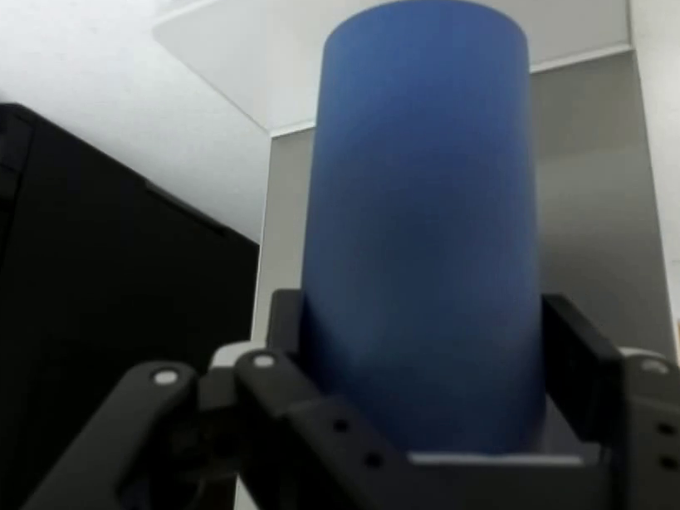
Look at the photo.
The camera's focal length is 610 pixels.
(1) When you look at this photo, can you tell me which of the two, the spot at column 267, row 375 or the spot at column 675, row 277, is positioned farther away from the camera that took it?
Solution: The spot at column 675, row 277.
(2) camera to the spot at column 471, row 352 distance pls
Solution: 13.7 cm.
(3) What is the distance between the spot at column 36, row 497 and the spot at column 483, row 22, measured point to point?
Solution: 14.5 cm.
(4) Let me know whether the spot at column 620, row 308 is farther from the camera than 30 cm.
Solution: Nope.
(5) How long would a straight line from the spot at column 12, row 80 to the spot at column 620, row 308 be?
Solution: 31.8 cm.
